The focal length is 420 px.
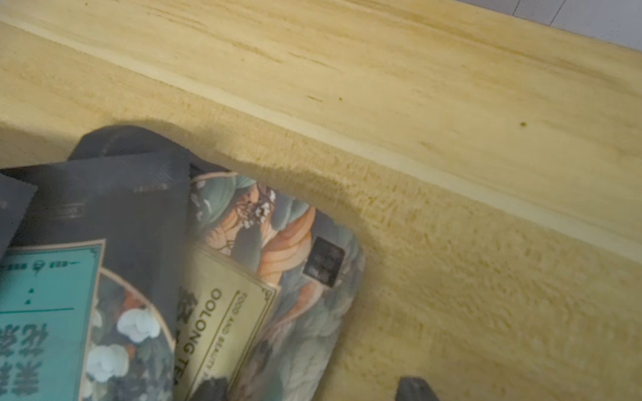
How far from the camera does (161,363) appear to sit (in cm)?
10.1

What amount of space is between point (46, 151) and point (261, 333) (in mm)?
88

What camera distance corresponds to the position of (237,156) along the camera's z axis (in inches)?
4.86

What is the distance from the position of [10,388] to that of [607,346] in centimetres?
14.0

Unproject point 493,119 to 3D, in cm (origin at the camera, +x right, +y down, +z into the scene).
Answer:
(4.9, -2.2, 12.0)

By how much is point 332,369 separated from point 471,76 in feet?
0.280

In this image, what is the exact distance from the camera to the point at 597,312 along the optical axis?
0.105 m

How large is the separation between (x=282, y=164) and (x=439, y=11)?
68 millimetres

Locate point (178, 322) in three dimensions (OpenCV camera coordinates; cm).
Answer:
(-3.5, 2.7, 10.5)

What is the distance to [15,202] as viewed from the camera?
0.113 m

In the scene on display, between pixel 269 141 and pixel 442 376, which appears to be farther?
pixel 269 141

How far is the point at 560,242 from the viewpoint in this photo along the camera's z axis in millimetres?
110

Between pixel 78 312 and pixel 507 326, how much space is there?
0.342 ft

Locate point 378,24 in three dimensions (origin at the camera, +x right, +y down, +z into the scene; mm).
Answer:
(18, -53, 131)

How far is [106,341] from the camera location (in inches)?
4.04

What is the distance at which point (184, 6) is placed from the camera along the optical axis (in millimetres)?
140

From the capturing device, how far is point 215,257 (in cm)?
11.0

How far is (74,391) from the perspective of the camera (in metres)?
0.100

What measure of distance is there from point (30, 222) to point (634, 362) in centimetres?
15.4
